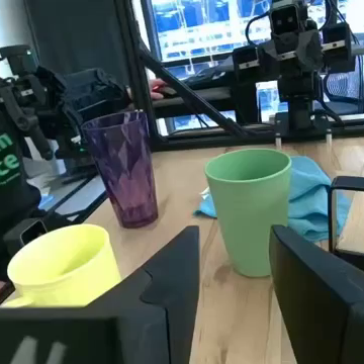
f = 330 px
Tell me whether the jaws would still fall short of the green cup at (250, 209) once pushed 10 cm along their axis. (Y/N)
Y
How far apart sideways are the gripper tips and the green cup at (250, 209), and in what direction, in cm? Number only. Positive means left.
-2.9
